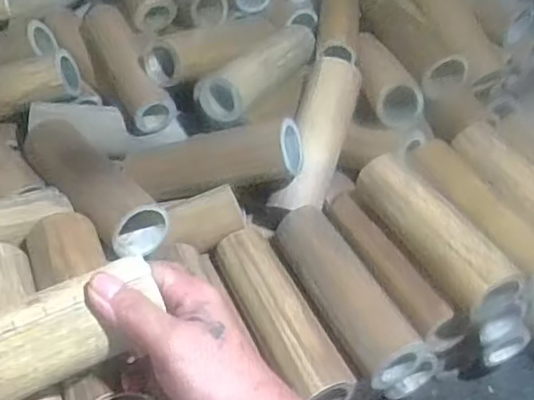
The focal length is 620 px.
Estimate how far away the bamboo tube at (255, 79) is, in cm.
68.3
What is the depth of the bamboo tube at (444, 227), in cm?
56.3
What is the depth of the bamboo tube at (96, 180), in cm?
56.5
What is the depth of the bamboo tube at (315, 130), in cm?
65.3
